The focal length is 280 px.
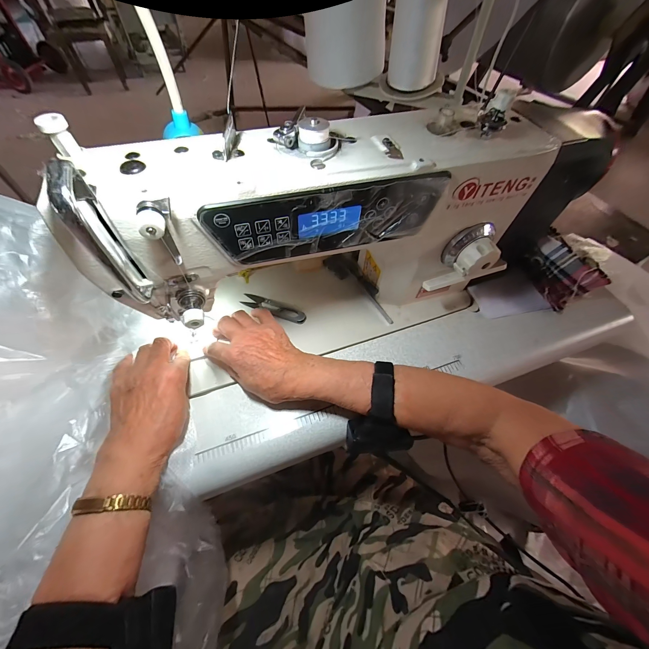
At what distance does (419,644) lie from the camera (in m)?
0.224

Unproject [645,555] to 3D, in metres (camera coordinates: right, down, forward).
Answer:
(0.182, 0.132, 0.159)

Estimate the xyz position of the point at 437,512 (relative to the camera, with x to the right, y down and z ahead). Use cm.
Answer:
(17.2, 28.7, 42.5)

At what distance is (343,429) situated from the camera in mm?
324

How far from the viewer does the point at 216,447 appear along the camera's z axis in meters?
0.304

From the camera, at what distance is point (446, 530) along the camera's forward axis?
1.230 ft

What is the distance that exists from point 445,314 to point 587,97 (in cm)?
148.6

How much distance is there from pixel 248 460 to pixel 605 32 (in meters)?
2.026

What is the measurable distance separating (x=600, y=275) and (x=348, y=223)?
1.147ft

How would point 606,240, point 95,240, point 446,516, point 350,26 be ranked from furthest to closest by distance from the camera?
1. point 606,240
2. point 350,26
3. point 446,516
4. point 95,240

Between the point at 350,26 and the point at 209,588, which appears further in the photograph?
the point at 350,26

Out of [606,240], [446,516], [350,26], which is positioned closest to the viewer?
[446,516]

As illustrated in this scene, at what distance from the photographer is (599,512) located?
0.182 meters

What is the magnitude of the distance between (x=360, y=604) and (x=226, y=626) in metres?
0.204

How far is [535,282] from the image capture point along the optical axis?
0.414 metres

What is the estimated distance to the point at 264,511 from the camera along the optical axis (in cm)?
47.7

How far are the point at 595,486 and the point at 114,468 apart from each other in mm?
367

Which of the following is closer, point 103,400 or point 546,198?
point 103,400

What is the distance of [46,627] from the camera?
0.184 m

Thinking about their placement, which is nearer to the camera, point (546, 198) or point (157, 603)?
point (157, 603)

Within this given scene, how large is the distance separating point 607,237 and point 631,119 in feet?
3.425

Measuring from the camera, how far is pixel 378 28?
1.611 feet

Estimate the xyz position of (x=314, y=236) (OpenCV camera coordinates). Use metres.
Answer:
(-0.009, -0.079, 0.250)
